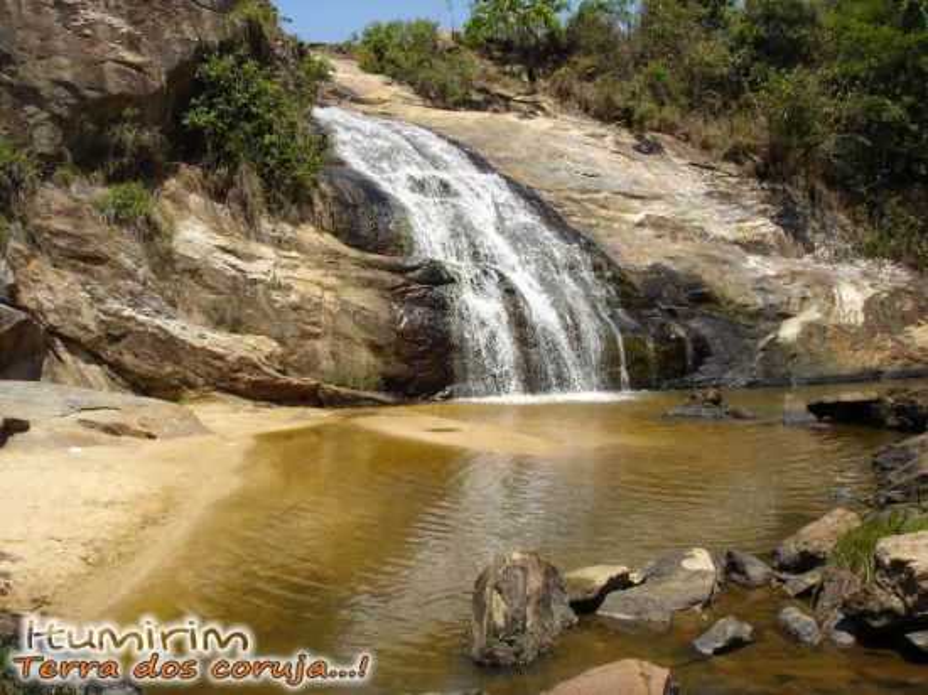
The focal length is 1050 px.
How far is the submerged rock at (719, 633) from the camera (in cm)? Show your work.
Endpoints: (692, 646), (753, 626)
Actual span: about 40.8 cm
Apparent span = sqrt((753 - 692)^2 + (646 - 626)^2) = 64 px
Depth = focal length * actual span / apparent span = 1050 * 40.8 / 64 = 669.4 cm
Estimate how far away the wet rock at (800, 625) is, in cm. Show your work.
Endpoints: (779, 610), (822, 639)
Actual span: about 34.3 cm
Apparent span = sqrt((822 - 779)^2 + (639 - 610)^2) = 52 px
Depth = focal length * actual span / apparent span = 1050 * 34.3 / 52 = 692.6 cm
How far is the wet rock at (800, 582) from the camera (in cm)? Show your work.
Endpoints: (782, 589), (822, 578)
Actual span: about 30.9 cm
Apparent span = sqrt((822 - 782)^2 + (589 - 578)^2) = 41 px
Depth = focal length * actual span / apparent span = 1050 * 30.9 / 41 = 791.3 cm
